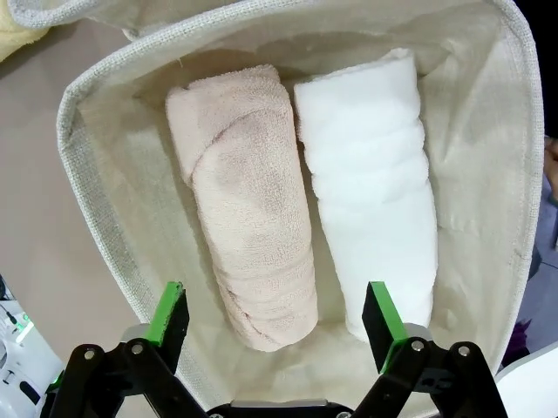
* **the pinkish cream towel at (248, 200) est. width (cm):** 6.8
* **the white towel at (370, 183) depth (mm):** 169
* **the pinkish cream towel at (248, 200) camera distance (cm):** 17.9
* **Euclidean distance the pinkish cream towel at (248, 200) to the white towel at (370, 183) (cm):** 6.9
